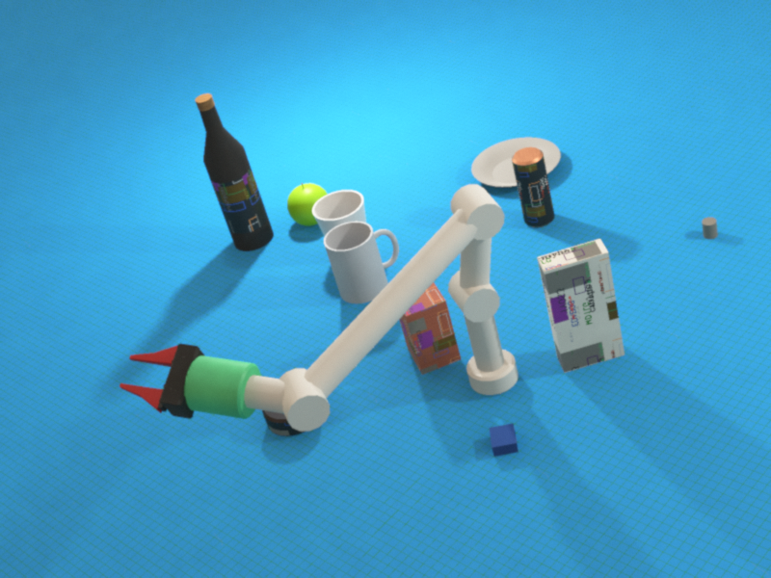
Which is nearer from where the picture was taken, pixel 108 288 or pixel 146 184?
pixel 108 288

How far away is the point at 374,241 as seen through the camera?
207.2 cm

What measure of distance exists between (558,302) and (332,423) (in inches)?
15.10

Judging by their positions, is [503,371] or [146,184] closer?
[503,371]

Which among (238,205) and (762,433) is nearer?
(762,433)

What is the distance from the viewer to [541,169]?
2095 mm

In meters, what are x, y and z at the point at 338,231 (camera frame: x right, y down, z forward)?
(-0.078, -0.096, 2.110)

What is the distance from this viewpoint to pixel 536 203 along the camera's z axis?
2127mm

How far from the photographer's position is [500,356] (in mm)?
1832

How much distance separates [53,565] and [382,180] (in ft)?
3.217

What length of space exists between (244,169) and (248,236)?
0.133m

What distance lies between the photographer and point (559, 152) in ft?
7.529

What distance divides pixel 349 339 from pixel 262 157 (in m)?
1.065

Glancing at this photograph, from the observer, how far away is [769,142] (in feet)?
7.230

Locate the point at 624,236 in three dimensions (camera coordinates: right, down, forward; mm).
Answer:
(395, -87, 2083)

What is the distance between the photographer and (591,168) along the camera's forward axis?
7.448 ft

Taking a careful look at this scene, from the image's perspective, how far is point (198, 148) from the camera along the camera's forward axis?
2686 millimetres
